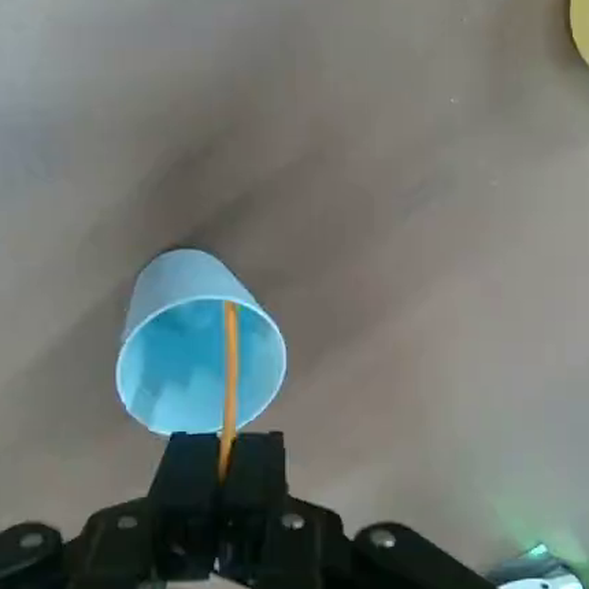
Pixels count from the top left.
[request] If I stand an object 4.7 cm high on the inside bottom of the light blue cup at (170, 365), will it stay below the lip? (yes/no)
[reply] Yes
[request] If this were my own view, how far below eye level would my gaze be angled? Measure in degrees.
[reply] 58 deg
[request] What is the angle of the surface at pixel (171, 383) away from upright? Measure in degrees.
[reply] 8 deg
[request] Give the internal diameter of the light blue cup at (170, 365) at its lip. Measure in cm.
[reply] 7.0 cm
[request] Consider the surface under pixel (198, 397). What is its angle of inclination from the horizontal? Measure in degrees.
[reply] 85 deg
